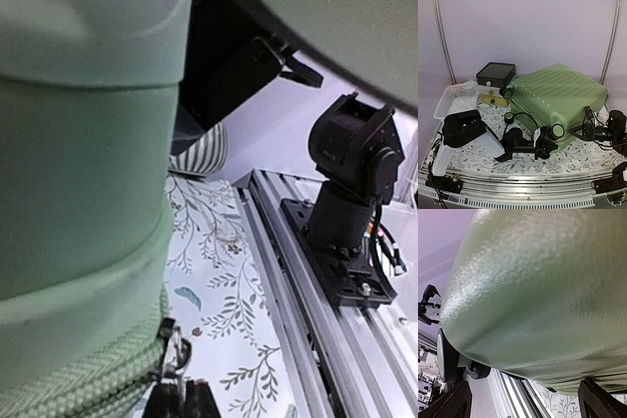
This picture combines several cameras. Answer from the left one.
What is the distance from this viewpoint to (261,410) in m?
0.202

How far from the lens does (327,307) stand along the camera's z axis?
31.0 centimetres

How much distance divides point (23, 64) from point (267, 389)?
0.731ft

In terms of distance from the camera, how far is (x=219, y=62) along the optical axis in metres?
0.168

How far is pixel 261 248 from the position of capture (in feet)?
1.252

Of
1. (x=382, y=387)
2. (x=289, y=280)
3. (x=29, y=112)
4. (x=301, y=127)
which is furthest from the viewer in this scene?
(x=301, y=127)

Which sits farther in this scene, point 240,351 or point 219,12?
point 240,351

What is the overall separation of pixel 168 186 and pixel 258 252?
152mm

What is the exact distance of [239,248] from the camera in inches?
14.59

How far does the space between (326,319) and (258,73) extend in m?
0.213

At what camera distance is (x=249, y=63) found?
16.5 cm

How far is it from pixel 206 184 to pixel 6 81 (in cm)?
44.4

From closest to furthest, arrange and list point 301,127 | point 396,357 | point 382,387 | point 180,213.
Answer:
point 382,387
point 396,357
point 180,213
point 301,127

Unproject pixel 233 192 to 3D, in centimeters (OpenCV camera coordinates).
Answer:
(3.3, -2.3, 51.4)

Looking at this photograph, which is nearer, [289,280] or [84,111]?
[84,111]

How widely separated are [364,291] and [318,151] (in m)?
0.138

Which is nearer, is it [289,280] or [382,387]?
[382,387]

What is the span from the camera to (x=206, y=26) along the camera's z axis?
16.1 centimetres

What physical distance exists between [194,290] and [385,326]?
16.9cm

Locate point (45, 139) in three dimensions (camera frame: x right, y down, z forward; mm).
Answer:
(-31, -13, 67)

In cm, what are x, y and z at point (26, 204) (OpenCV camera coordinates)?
(-3.6, -0.1, 6.9)

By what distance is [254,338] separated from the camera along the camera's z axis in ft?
0.850

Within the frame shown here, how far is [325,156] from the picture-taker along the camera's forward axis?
35.2 centimetres
